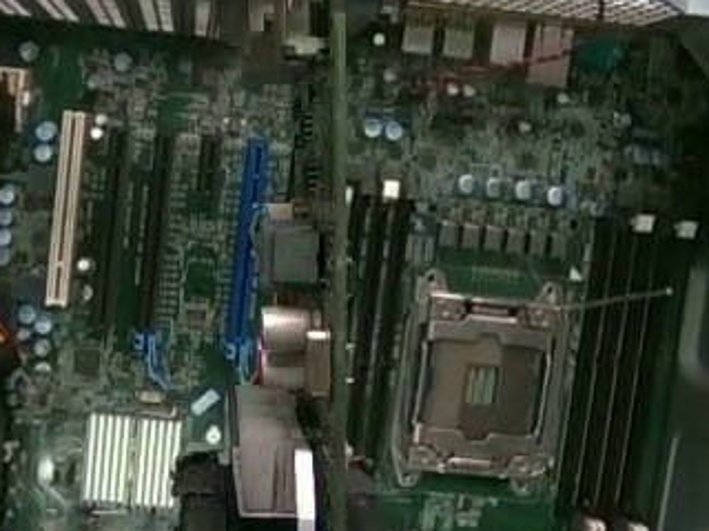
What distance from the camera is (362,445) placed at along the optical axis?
0.412 m

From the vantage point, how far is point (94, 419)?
1.262ft

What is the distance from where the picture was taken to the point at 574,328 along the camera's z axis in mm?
425

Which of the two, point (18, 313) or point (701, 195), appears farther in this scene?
point (701, 195)

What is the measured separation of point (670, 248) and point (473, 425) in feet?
0.400

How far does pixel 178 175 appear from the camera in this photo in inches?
15.10

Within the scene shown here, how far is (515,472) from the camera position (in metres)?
0.424

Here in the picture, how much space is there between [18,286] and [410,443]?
0.193 metres

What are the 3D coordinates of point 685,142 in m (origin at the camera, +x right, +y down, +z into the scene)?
(0.150, -0.057, 0.425)

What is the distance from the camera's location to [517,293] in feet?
1.371

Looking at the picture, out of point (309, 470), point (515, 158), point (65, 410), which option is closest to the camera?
point (309, 470)

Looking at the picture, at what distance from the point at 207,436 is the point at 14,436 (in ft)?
0.289

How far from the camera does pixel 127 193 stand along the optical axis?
0.380 m

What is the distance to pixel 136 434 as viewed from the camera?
1.282 feet

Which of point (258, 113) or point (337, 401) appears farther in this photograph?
point (258, 113)

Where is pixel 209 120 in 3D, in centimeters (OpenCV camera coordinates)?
(-6.5, -6.5, 38.4)

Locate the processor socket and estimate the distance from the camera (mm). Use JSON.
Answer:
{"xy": [484, 381], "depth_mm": 418}

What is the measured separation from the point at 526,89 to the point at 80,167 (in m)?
0.203

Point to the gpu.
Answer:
(324, 248)
